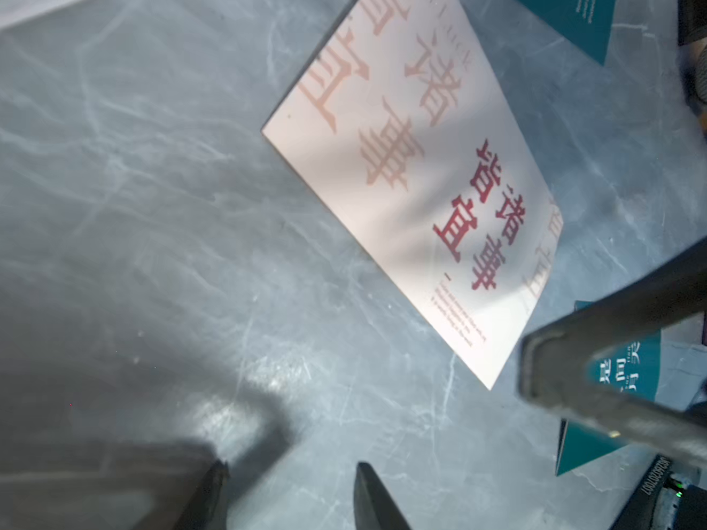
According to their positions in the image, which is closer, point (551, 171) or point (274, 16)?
point (274, 16)

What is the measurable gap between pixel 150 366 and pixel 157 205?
0.117 feet

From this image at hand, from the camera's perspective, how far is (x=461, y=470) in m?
0.161

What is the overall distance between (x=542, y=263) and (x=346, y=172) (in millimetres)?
125

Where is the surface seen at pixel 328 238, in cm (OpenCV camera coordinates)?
(-0.8, -0.7, 11.0)

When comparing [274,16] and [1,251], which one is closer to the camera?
[1,251]

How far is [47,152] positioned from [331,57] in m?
0.078

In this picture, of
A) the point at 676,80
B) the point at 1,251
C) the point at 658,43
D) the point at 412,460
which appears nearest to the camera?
the point at 1,251

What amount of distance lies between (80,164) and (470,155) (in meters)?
0.133

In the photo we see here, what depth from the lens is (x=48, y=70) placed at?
6.3 cm

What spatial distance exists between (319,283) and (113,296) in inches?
2.21

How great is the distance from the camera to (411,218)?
0.435 ft

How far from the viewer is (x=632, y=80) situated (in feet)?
0.810

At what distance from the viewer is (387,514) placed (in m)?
0.074

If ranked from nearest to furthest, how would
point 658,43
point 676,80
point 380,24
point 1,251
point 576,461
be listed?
point 1,251 < point 380,24 < point 576,461 < point 658,43 < point 676,80

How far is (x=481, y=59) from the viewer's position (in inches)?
6.03

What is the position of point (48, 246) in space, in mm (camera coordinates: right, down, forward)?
(-62, -4, 64)

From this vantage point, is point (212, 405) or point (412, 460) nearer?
point (212, 405)

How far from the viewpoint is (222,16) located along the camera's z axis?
3.38 inches

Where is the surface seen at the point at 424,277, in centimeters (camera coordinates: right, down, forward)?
(2.4, 0.4, 13.8)

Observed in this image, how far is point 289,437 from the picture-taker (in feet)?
0.341

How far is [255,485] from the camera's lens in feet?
0.319

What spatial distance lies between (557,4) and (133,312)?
8.46 inches
